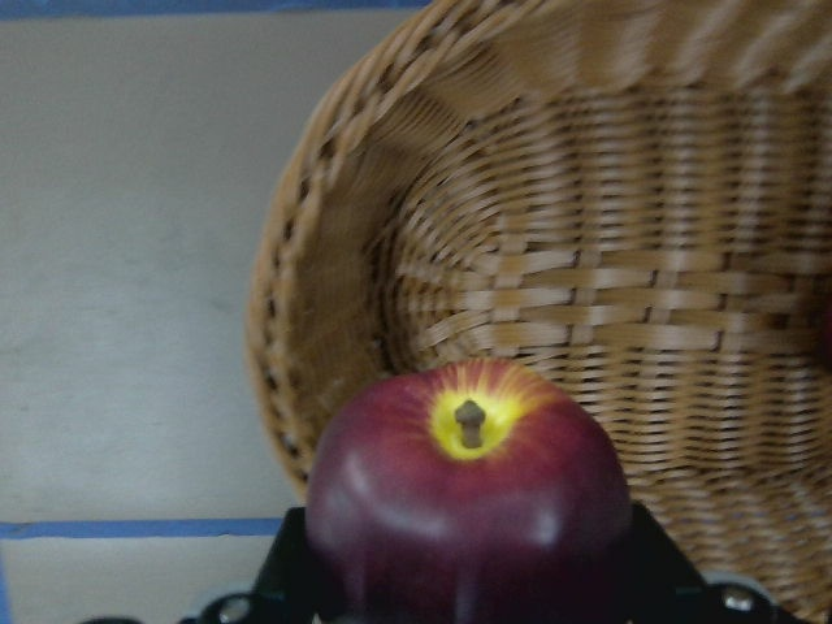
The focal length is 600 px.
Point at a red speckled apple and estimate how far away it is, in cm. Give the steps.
Location: (469, 501)
Opposite edges: (308, 491), (628, 491)
Apparent span = 628 − 308 = 320 px
True span ≈ 7.1 cm
Distance = focal length × true span ÷ apparent span = 600 × 7.1 ÷ 320 = 13.3 cm
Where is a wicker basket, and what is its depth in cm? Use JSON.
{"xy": [576, 189], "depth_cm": 25.1}
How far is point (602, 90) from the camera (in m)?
0.241
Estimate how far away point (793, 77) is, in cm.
23.7
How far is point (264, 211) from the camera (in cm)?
26.0
